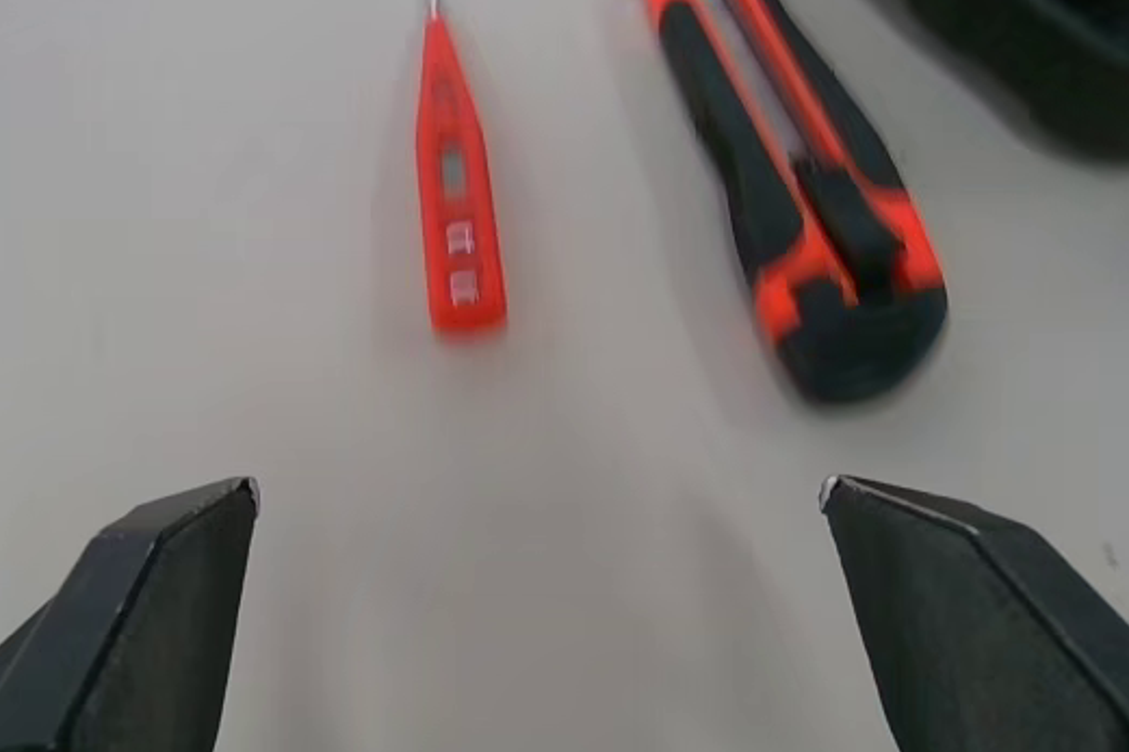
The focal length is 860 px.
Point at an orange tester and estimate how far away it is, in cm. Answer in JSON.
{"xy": [466, 300], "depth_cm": 18.5}
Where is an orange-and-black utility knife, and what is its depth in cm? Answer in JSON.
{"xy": [833, 245], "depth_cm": 17.7}
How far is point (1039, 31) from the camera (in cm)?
18.1
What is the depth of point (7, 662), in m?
0.06
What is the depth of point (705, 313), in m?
0.19
